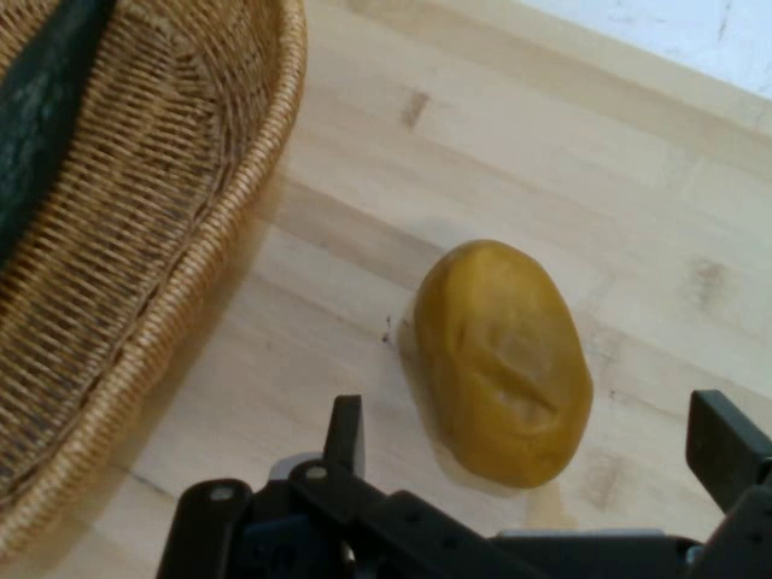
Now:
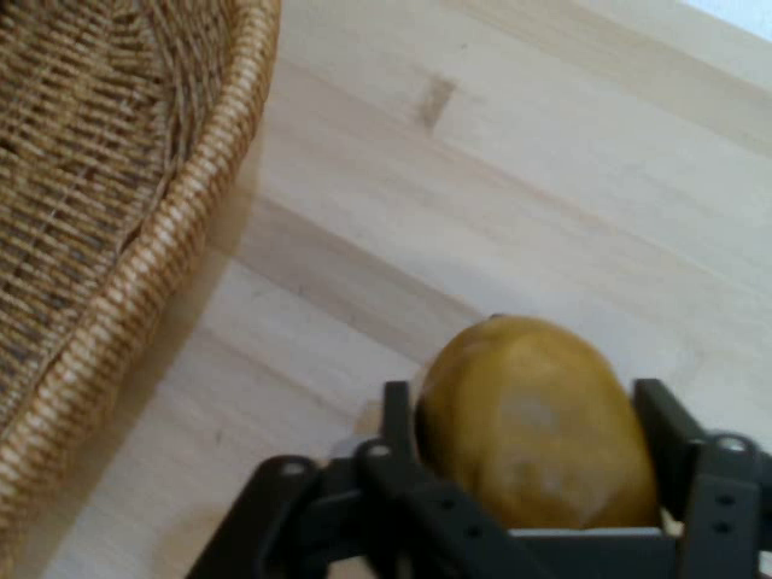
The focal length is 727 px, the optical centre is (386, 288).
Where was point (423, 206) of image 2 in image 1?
[410, 182]
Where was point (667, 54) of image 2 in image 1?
[582, 69]
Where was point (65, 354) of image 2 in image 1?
[187, 255]
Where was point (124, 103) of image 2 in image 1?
[189, 117]
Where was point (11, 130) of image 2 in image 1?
[107, 138]
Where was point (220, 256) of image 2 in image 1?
[263, 223]
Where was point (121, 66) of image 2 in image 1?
[184, 92]
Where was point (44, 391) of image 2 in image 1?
[175, 277]
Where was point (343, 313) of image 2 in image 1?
[354, 258]
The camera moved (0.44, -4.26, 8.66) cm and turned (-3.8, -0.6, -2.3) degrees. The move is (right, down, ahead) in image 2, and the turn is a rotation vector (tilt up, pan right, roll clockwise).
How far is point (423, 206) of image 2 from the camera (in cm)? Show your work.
Match in image 1: (410, 182)
Lens distortion: small
Without the rotation = (410, 182) rotated by (3.8, 0.6, 2.3) degrees = (423, 133)
Disparity in y = 133 - 206 = -73 px
Pixels from centre = 133 - 288 = -155 px
Depth = (focal length * move down - pixels from centre * move ahead) / disparity = (727 * (-4.26) - (-155) * 8.66) / (-73) = (-3097.02 - (-1342.3)) / (-73) = -1754.72 / (-73) = 24.0 cm
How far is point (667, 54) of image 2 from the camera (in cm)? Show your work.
Match in image 1: (582, 69)
Lens distortion: small
Without the rotation = (582, 69) rotated by (3.8, 0.6, 2.3) degrees = (605, 23)
Disparity in x = 605 - 667 = -62 px
Pixels from centre = 605 - 386 = 219 px
Depth = (focal length * move right - pixels from centre * move ahead) / disparity = (727 * 0.44 - 219 * 8.66) / (-62) = (319.88 - 1896.54) / (-62) = -1576.66 / (-62) = 25.4 cm
